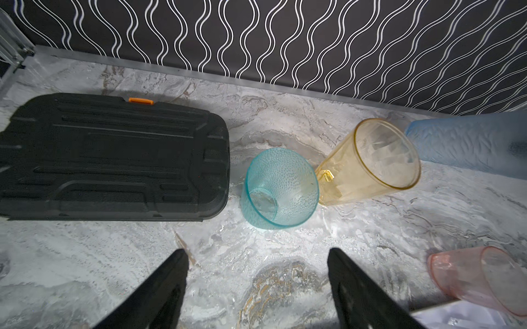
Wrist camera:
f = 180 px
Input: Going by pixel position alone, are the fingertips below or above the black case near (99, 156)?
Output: Below
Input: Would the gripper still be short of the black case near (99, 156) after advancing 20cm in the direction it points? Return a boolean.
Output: False
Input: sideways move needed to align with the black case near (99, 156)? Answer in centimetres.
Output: left 17.9
